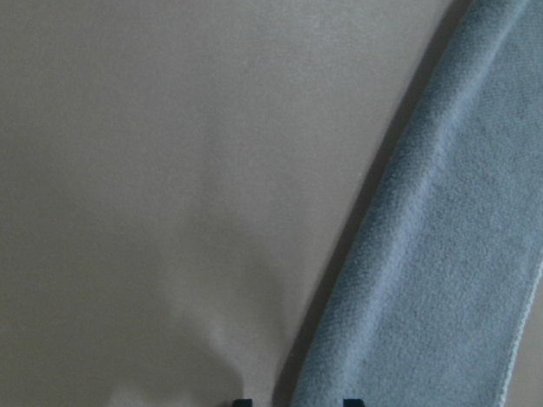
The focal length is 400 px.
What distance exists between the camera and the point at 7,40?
11.9 cm

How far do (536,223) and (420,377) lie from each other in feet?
0.371

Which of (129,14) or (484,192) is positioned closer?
(129,14)

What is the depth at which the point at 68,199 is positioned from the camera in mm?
129

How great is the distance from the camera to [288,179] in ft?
0.529

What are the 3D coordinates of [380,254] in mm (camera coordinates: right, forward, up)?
(47, 173, -22)

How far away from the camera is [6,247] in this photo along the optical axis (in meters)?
0.122

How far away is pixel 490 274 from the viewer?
0.688ft

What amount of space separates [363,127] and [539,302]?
0.163 metres

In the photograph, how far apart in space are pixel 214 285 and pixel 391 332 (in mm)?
85

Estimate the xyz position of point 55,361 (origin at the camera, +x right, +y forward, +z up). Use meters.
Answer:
(-0.070, 0.129, -0.051)

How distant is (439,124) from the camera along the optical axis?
18.6 cm

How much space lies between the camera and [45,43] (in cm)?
12.3

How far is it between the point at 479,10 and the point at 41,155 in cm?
19.8

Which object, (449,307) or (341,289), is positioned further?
(449,307)

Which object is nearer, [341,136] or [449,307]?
[341,136]

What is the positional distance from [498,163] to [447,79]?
5.7 cm

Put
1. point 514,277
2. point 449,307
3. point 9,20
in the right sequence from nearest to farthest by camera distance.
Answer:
point 9,20 → point 449,307 → point 514,277

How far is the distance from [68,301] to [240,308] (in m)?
0.060

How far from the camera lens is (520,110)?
0.219 metres

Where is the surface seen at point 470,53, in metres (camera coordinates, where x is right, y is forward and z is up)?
(0.094, 0.189, 0.071)

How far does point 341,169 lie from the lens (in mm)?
172

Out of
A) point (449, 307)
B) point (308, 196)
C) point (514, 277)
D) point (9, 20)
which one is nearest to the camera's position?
point (9, 20)
